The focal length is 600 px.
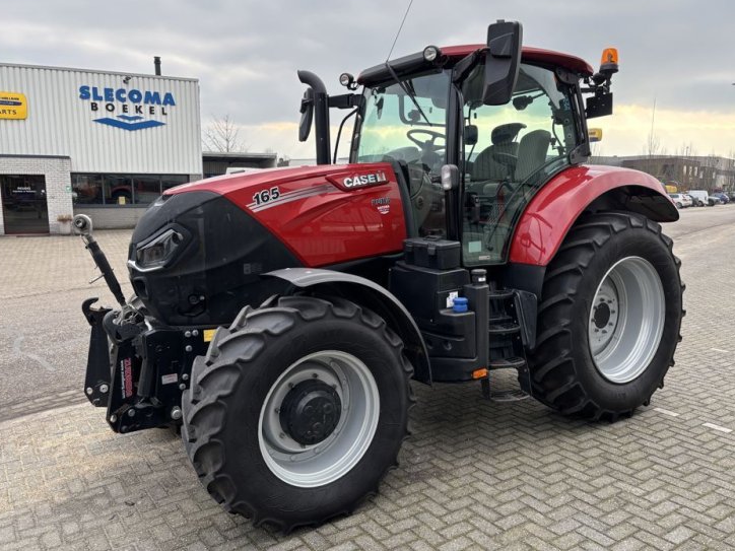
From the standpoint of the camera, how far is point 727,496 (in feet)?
10.9

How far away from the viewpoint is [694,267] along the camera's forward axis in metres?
13.6

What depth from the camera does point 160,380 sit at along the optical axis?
131 inches

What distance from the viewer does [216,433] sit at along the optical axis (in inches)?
109

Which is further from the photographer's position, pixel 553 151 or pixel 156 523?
pixel 553 151

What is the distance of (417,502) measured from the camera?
10.8 feet

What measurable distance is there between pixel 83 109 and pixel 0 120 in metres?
2.66

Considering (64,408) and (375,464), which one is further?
(64,408)

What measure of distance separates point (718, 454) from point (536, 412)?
48.3 inches

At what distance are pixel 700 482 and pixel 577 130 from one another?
2.60 meters

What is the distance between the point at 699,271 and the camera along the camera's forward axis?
1282cm

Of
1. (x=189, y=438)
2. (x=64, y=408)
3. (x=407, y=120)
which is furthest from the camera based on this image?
(x=64, y=408)

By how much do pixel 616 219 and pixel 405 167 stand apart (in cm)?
160

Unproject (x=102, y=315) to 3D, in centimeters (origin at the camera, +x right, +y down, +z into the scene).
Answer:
(-162, 24, 369)

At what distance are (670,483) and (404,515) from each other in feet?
5.24

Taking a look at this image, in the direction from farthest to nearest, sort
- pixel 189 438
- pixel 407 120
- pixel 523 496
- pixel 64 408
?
pixel 64 408, pixel 407 120, pixel 523 496, pixel 189 438

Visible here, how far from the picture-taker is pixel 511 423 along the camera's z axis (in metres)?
4.38

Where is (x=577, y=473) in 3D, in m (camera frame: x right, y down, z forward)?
(1.27, 1.20, 3.61)

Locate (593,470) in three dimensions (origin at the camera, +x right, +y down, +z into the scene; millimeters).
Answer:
(1382, 1192, 3643)

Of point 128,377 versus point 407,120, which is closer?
point 128,377

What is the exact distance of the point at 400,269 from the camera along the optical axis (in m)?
3.83

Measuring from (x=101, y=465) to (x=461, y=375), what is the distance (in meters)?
2.36

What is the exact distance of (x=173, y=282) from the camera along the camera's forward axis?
11.0ft
